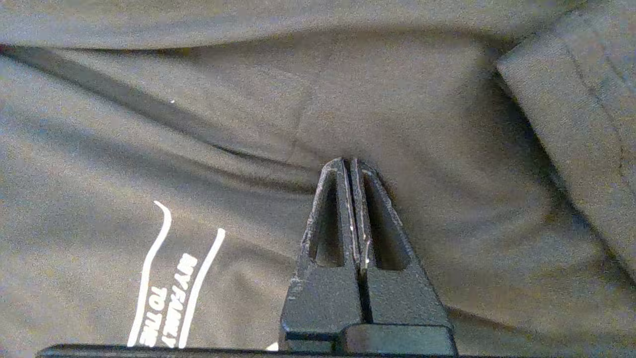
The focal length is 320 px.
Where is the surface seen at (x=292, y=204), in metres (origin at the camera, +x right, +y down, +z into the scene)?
(-0.011, 0.009, 0.122)

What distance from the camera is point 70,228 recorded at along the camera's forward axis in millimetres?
142

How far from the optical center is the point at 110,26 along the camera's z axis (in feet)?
0.41

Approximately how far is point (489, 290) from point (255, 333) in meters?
0.09

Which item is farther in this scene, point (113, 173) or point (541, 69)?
point (113, 173)

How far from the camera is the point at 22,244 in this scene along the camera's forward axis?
5.81 inches

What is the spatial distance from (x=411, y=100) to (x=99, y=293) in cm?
15.6

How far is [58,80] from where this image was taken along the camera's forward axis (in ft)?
0.44

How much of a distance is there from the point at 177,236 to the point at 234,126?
53 mm

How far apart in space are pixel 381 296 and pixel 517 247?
62 millimetres

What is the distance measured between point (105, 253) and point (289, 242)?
0.09m

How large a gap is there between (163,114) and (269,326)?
9.6cm

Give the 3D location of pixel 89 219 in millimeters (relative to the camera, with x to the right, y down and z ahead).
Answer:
(-102, 17, 140)

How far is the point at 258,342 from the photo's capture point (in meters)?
0.13

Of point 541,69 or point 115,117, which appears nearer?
point 541,69

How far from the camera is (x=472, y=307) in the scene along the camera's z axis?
4.39 inches

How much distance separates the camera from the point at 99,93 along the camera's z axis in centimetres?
13.3

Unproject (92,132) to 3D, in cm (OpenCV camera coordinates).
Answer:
(-9.6, -2.0, 13.4)

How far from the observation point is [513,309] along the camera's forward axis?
0.354 feet

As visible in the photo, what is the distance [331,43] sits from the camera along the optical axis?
11.0 cm

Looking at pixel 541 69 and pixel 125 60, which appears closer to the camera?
pixel 541 69
